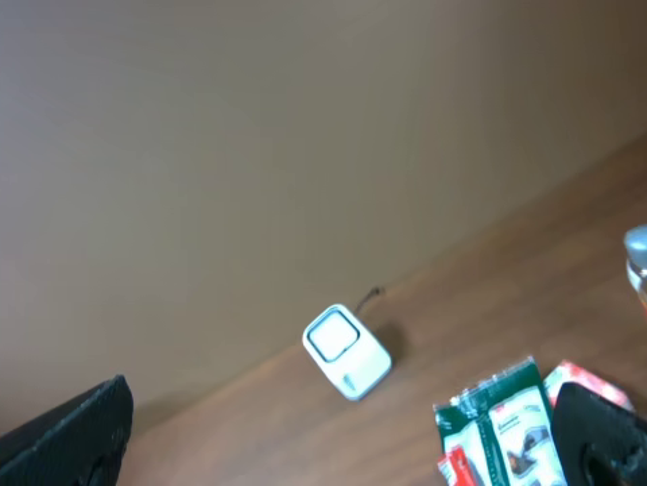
1. Up or down from the gripper's aim in the wrist cam: how far to the packet at [495, 419] (cm)? Roughly is fine. Say it as you would aloud.
thirty centimetres down
2. right of the claw: the packet at [495, 419]? Write 1 for yes and 0 for no.
1
3. Given the gripper's current pointing direction, how far ahead of the fingertips is the packet at [495, 419] (cm)? Roughly is fine. Say it as you would aloud.
twenty-eight centimetres
